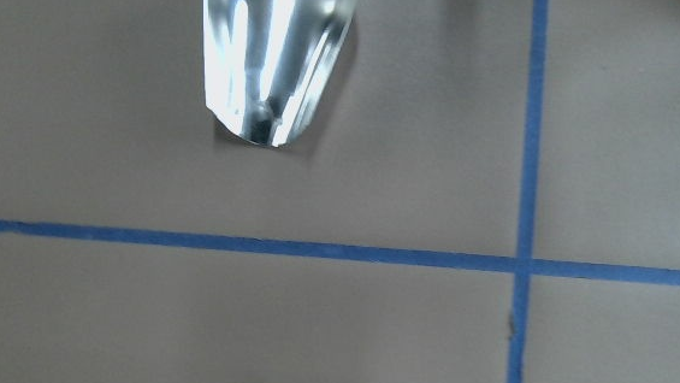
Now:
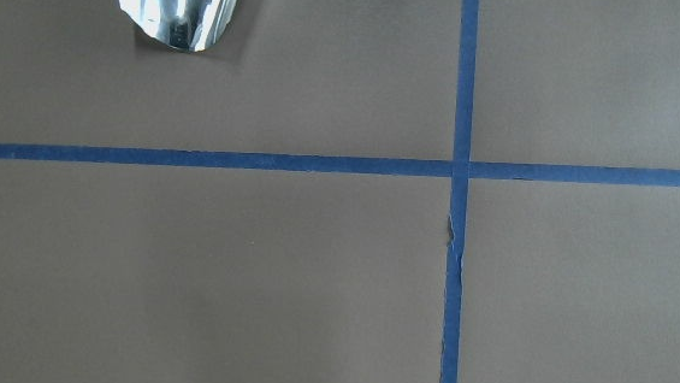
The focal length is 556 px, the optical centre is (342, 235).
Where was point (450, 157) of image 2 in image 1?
[513, 253]
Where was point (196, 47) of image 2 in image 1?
[274, 142]
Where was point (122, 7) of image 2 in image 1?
[207, 105]
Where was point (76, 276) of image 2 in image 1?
[144, 355]
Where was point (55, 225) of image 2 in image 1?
[128, 305]
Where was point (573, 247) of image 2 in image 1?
[635, 347]
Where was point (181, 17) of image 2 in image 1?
[261, 115]
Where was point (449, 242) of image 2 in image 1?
[511, 337]
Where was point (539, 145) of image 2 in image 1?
[600, 245]
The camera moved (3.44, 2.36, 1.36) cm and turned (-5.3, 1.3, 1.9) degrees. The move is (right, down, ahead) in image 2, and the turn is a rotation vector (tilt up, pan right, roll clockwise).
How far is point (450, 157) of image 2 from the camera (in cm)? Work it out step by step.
Match in image 1: (513, 253)
Lens distortion: small
Without the rotation = (513, 253) rotated by (5.3, -1.3, -1.9) degrees = (499, 196)
Disparity in x = 499 - 450 = 49 px
Pixels from centre = 499 - 342 = 157 px
Depth = (focal length · move right - pixels from centre · move ahead) / disparity = (556 · 3.44 - 157 · 1.36) / 49 = (1912.64 - 213.52) / 49 = 1699.12 / 49 = 34.7 cm
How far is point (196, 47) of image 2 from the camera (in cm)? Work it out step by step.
Match in image 1: (274, 142)
Lens distortion: small
Without the rotation = (274, 142) rotated by (5.3, -1.3, -1.9) degrees = (256, 90)
Disparity in x = 256 - 196 = 60 px
Pixels from centre = 256 - 342 = -86 px
Depth = (focal length · move right - pixels from centre · move ahead) / disparity = (556 · 3.44 - (-86) · 1.36) / 60 = (1912.64 - (-116.96)) / 60 = 2029.6 / 60 = 33.8 cm
